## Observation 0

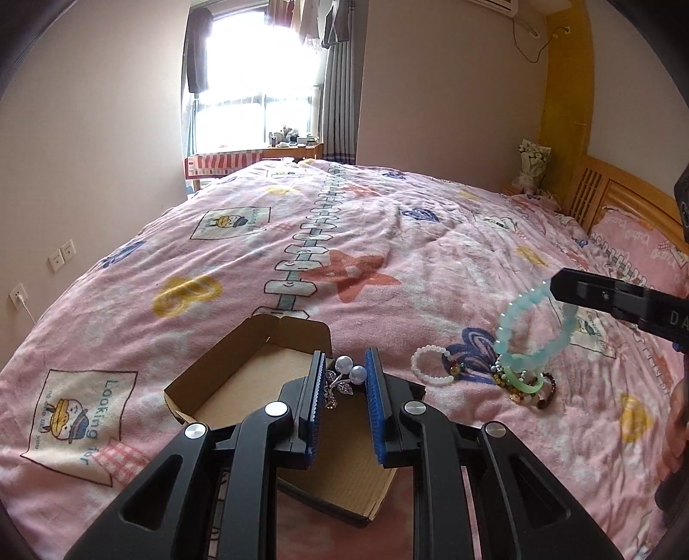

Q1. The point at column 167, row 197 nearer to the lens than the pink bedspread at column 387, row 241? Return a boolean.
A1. false

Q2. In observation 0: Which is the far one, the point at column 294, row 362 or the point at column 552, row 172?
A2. point at column 552, row 172

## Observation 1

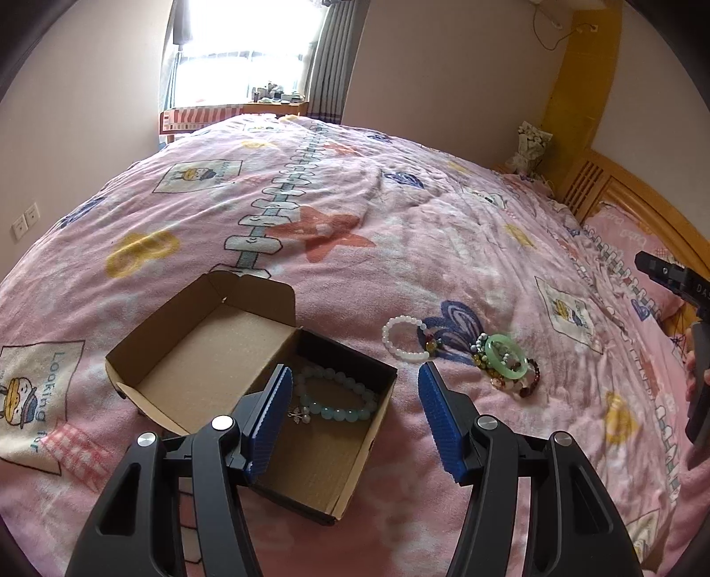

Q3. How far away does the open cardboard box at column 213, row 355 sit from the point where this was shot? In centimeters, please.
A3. 22.3

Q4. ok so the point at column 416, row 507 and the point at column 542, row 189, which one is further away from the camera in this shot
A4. point at column 542, row 189

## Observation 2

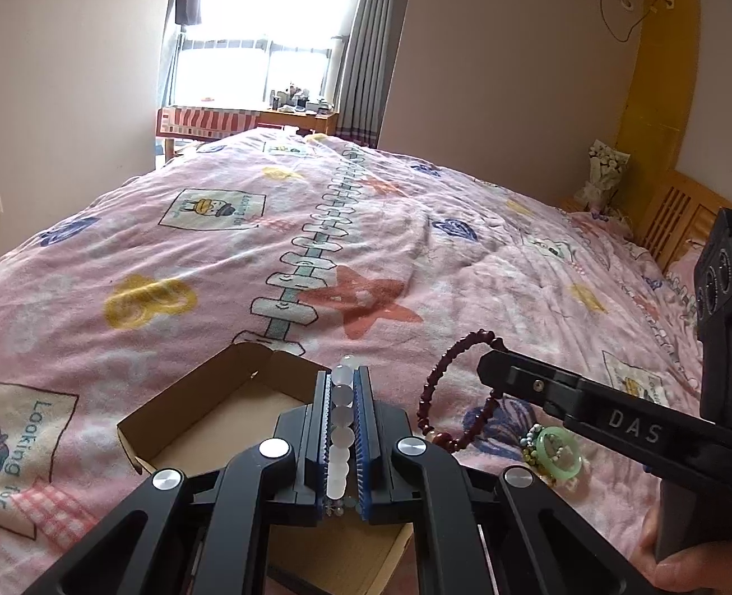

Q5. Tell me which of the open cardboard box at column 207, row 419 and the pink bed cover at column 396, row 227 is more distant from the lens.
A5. pink bed cover

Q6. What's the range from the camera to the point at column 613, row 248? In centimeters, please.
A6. 113.7

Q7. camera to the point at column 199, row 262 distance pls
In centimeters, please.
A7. 45.8

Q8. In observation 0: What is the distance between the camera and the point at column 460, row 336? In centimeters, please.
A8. 36.8

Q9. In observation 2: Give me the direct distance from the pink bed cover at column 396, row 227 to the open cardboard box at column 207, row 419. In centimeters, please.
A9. 55.5

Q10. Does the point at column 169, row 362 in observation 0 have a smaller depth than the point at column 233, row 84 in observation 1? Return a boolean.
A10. true

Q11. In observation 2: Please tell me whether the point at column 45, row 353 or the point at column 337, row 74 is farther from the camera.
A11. point at column 337, row 74

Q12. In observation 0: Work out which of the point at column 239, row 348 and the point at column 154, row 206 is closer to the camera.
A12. point at column 239, row 348

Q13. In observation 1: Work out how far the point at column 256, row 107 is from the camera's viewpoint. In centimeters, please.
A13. 146.5

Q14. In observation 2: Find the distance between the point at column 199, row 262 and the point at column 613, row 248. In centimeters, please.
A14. 143.8

